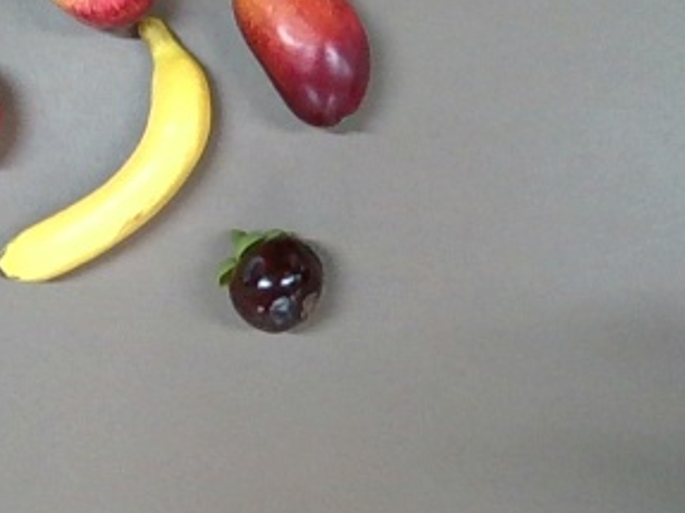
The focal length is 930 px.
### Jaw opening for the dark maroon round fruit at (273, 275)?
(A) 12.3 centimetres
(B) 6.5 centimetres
B

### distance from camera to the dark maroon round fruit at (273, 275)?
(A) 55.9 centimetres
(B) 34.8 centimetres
A

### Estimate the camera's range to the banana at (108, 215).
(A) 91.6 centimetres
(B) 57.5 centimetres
B

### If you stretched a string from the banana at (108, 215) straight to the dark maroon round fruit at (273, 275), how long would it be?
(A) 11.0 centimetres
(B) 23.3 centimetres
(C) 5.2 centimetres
A

